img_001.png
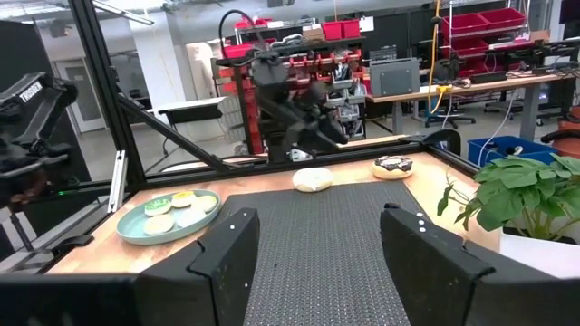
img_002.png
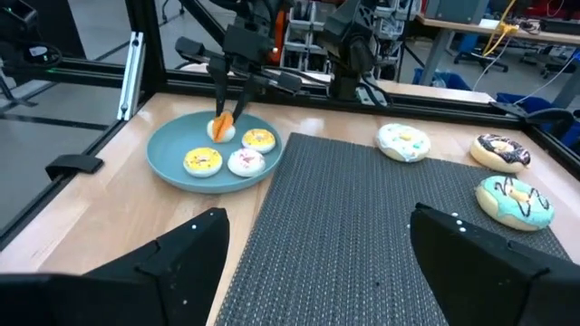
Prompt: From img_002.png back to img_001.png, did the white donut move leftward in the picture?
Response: Yes.

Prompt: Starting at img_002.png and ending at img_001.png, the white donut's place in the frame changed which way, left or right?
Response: Left.

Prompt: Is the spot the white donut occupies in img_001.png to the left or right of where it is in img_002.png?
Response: Left.

